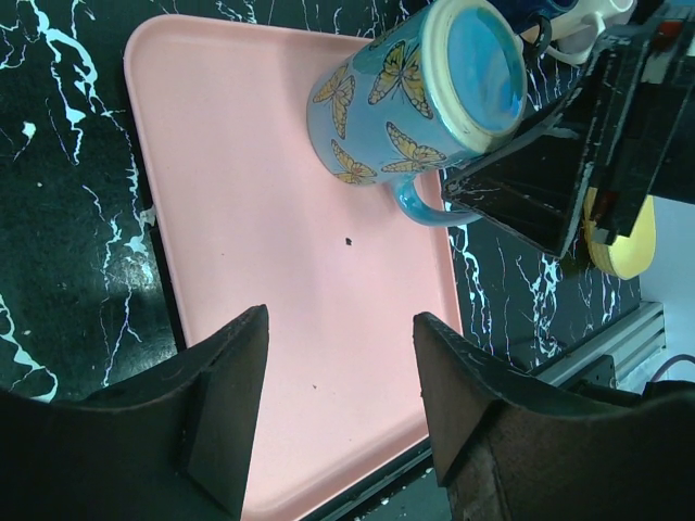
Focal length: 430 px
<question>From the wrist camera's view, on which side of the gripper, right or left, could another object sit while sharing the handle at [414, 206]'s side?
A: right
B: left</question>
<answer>A</answer>
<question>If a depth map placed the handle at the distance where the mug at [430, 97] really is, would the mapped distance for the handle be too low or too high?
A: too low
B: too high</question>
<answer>A</answer>
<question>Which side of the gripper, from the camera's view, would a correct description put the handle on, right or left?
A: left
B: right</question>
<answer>B</answer>
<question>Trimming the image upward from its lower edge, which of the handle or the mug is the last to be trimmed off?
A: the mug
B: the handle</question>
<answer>A</answer>
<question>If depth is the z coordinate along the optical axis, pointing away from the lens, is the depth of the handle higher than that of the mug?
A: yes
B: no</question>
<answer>A</answer>
